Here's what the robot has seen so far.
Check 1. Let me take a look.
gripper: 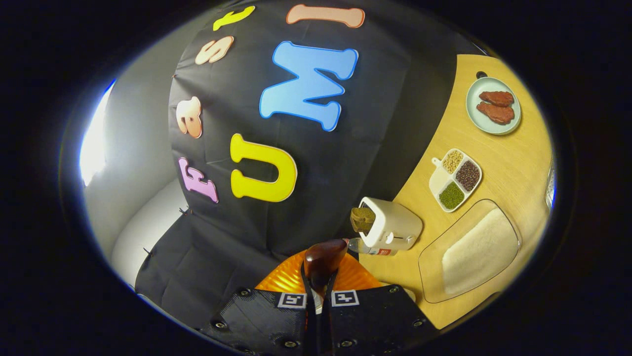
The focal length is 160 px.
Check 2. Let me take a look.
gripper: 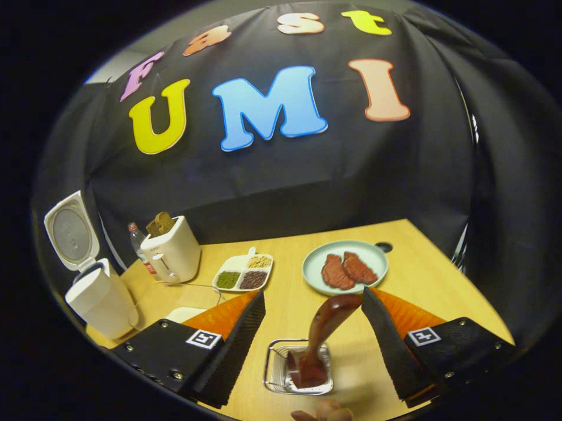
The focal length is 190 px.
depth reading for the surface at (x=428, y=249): 0.41 meters.
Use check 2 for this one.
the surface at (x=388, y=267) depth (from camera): 0.40 meters.
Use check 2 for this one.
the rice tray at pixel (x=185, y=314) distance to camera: 0.37 meters.
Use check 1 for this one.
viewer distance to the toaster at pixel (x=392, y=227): 0.38 meters.
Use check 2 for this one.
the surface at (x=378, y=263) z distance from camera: 0.41 meters.
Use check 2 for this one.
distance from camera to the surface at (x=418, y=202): 0.55 meters.
